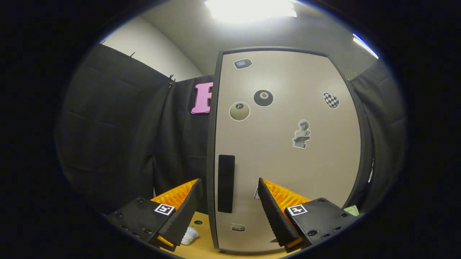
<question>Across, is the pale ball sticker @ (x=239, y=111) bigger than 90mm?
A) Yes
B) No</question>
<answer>B</answer>
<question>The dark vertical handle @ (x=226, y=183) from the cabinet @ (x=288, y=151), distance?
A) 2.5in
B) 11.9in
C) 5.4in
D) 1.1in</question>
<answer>C</answer>
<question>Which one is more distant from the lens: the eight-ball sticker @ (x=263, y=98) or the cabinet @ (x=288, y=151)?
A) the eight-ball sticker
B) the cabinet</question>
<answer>A</answer>
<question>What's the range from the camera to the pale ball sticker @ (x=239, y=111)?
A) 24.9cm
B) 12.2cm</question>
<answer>A</answer>
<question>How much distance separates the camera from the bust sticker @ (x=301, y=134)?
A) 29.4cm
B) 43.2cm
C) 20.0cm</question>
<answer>C</answer>
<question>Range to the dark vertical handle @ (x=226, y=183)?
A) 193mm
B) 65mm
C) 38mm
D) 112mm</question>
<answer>A</answer>
